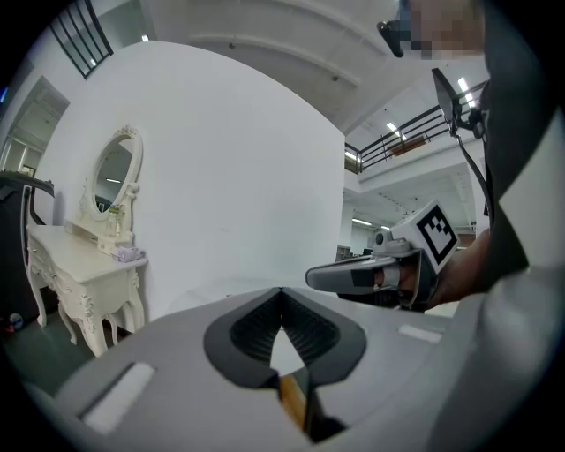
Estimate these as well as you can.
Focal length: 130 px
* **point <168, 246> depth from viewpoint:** 62 cm
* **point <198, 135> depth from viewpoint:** 68 cm
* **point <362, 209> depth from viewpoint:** 431 cm
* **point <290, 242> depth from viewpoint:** 82 cm
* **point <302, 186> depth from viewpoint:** 86 cm
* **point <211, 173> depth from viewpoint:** 70 cm
